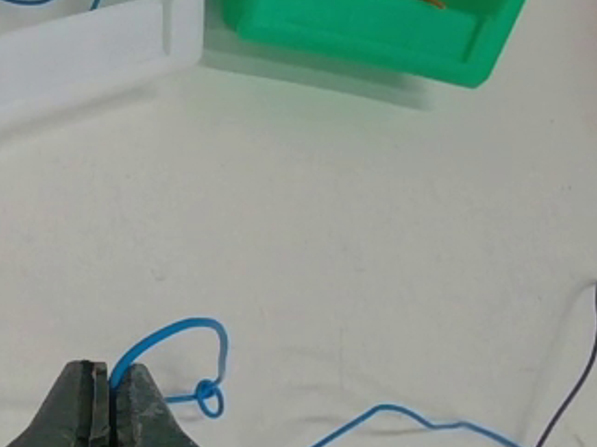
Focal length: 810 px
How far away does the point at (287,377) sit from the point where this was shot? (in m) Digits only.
0.294

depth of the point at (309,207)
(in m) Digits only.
0.332

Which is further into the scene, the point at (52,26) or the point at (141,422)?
point at (52,26)

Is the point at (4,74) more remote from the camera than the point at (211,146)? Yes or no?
No

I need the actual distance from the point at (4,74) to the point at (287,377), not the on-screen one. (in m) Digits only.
0.144

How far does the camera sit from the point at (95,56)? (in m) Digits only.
0.259

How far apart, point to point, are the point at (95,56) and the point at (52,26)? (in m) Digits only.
0.019

